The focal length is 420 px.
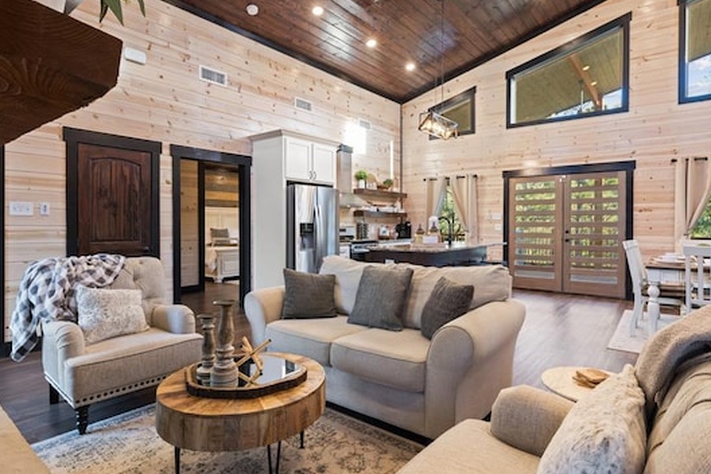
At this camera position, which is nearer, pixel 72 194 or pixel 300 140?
pixel 72 194

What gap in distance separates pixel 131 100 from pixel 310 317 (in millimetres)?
3340

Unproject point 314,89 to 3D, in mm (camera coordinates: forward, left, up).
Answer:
(6789, 659, 2403)

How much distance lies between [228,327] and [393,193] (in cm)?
642

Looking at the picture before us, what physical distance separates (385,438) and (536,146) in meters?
6.14

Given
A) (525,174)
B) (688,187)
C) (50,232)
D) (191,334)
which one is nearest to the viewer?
(191,334)

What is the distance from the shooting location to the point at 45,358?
2790 mm

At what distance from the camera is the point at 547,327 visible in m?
4.72

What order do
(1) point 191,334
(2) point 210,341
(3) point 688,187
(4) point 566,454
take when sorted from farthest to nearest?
(3) point 688,187
(1) point 191,334
(2) point 210,341
(4) point 566,454

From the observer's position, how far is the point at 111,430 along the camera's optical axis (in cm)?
249

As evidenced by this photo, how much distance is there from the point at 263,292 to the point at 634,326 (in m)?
3.87

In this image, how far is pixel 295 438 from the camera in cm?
237

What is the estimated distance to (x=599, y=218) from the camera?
21.3 feet

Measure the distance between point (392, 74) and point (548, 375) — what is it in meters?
6.60

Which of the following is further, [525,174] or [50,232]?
[525,174]

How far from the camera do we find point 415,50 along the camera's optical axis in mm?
6712

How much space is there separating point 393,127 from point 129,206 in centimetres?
544

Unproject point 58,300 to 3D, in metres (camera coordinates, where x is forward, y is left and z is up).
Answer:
(2.85, 1.95, -0.42)

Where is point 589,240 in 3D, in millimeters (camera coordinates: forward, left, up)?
(6629, -3791, -51)

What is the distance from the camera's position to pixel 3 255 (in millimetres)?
3891

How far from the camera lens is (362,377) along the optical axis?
2.48m

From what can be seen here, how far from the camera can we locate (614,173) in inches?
250

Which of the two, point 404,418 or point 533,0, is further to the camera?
point 533,0
